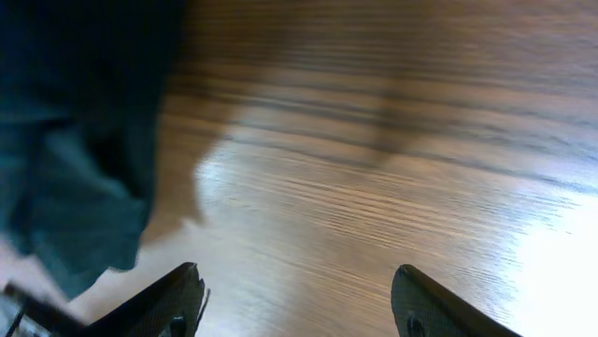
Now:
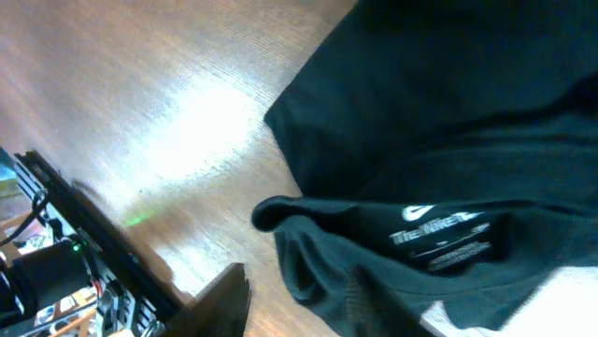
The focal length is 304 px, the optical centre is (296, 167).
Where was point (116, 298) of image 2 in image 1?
out of view
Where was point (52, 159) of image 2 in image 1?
[21, 282]
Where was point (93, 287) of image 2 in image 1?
out of view
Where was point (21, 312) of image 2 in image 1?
out of view
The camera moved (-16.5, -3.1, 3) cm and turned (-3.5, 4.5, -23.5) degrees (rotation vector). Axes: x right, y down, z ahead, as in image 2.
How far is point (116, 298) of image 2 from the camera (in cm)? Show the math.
Same point in image 1: out of view, so can't triangulate
Estimated depth: about 33.3 cm
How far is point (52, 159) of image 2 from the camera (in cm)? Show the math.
Same point in image 1: (21, 282)
Lens distortion: small
Corrected for the turn = (21, 282) rotated by (3.5, -4.5, 23.5) degrees = (-44, 139)
Parallax in x = -44 - 52 = -96 px
Pixels from centre = -44 - 296 = -340 px
Depth = (focal length * move right - pixels from centre * move ahead) / parallax = (304 * (-16.5) - (-340) * 3) / (-96) = (-5016 - (-1020)) / (-96) = -3996 / (-96) = 41.6 cm
